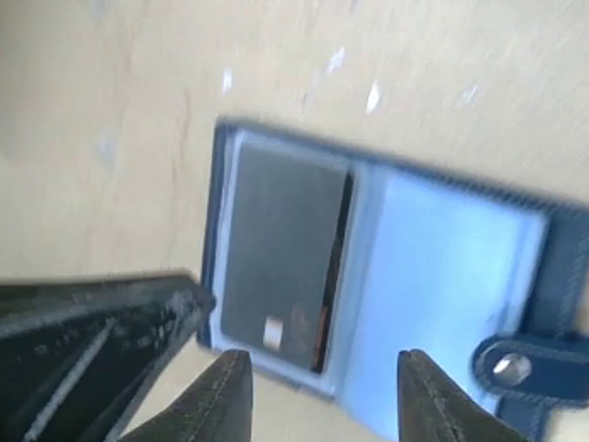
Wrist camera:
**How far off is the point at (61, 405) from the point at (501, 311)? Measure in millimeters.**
142

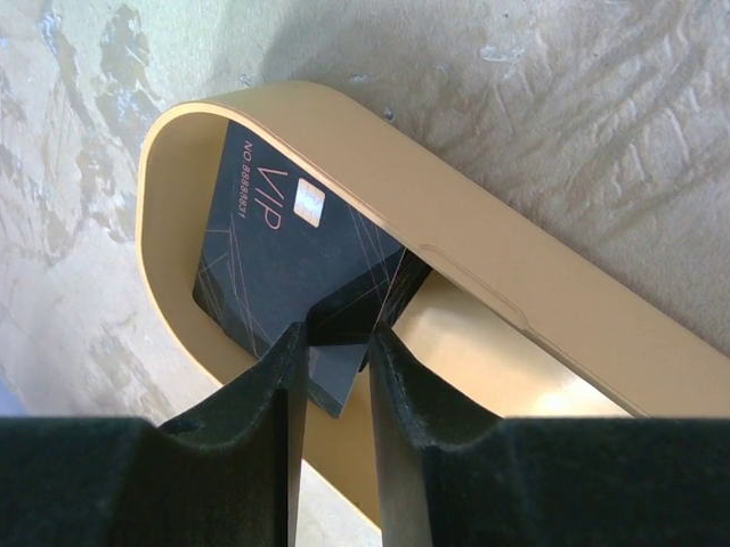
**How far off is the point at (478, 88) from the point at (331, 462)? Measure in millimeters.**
123

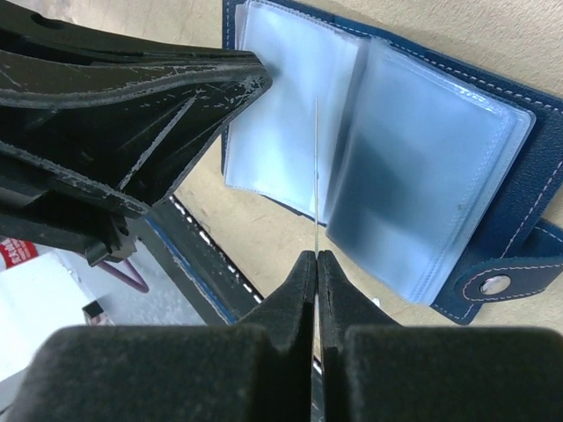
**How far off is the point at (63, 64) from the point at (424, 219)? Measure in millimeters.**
133

